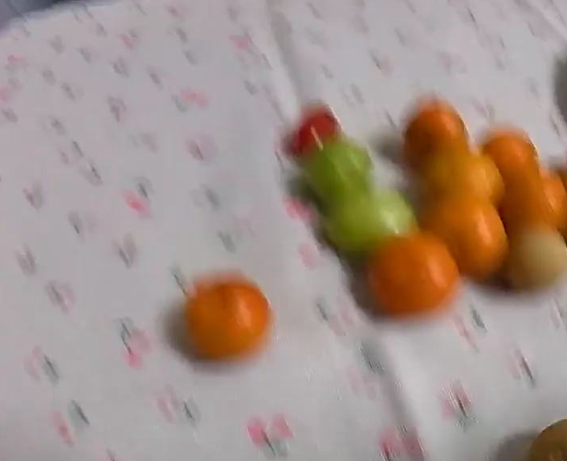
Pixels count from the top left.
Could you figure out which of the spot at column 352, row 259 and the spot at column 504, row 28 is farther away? spot at column 504, row 28
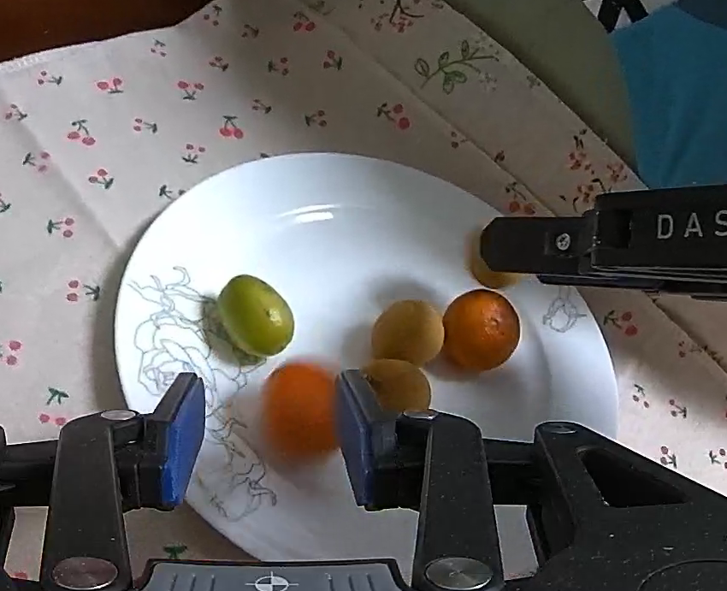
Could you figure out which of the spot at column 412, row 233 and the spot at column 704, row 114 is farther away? spot at column 412, row 233
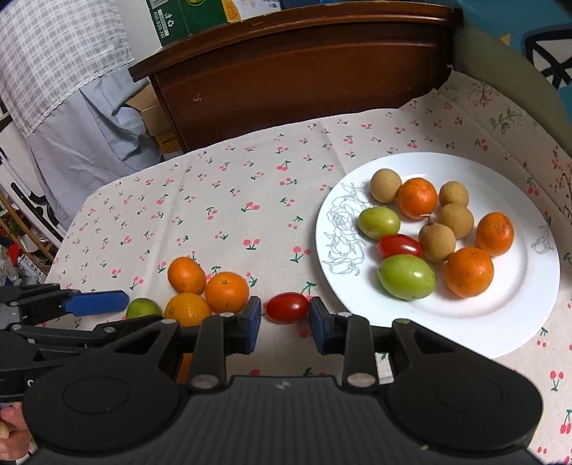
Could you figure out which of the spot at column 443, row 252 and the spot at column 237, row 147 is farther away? spot at column 237, row 147
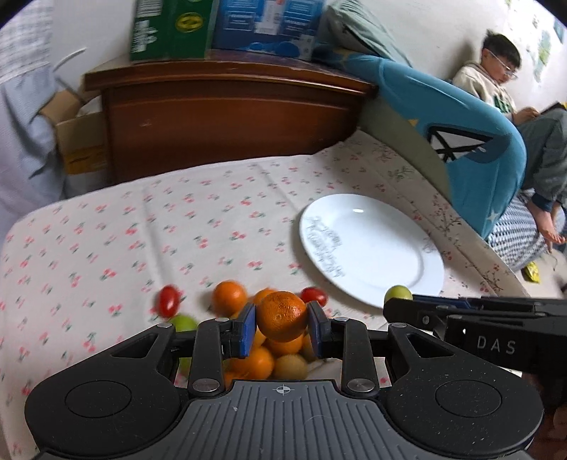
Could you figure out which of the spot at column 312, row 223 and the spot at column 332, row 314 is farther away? spot at column 312, row 223
